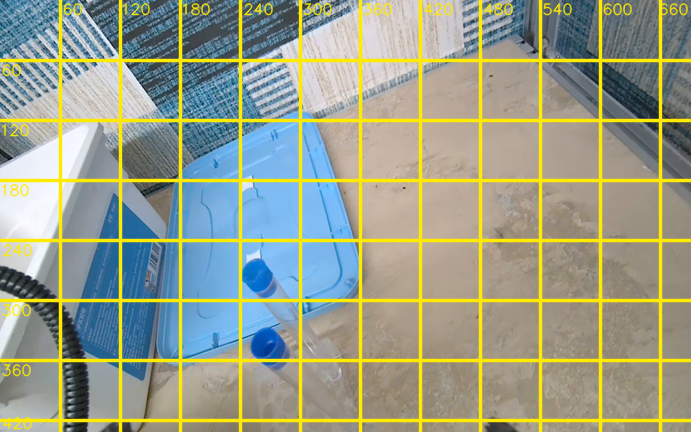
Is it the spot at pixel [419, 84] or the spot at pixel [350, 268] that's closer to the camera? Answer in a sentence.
Depth-wise, of the spot at pixel [419, 84] and the spot at pixel [350, 268], the nearer is the spot at pixel [350, 268].

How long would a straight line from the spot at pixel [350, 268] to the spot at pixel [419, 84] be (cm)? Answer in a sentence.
Between the spot at pixel [350, 268] and the spot at pixel [419, 84], the distance is 30.0 cm.

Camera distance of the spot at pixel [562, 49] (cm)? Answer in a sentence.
The distance from the camera to the spot at pixel [562, 49] comes out to 55.8 cm.

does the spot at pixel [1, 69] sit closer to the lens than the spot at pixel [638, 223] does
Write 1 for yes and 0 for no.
0

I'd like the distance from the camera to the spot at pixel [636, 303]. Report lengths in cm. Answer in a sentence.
In camera coordinates, the spot at pixel [636, 303] has a depth of 29.5 cm.

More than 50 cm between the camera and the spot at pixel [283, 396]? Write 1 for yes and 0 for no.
0

